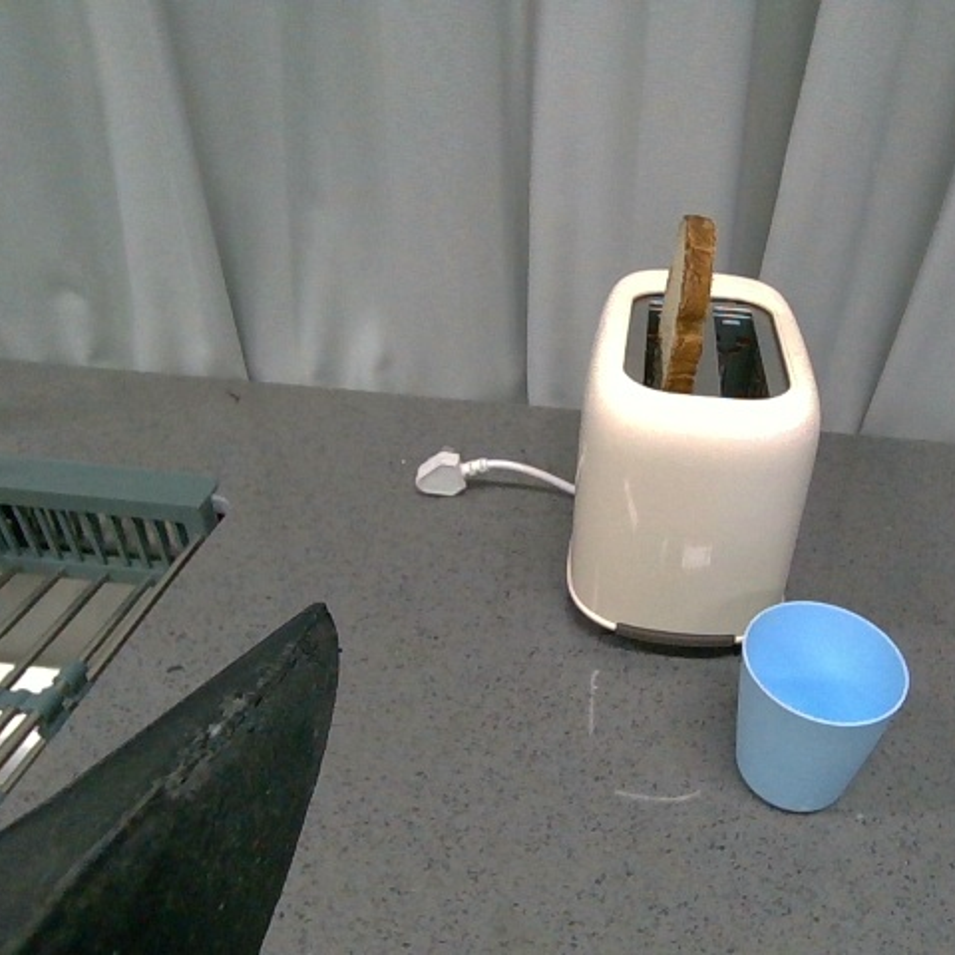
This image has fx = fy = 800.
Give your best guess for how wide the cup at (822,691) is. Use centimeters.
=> Probably around 7.3 centimeters.
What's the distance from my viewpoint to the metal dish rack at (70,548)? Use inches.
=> Roughly 23.8 inches from the viewpoint.
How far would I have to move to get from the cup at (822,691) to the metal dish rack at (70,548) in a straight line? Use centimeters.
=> Just about 55.8 centimeters.
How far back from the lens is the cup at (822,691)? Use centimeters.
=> 42.3 centimeters or so.
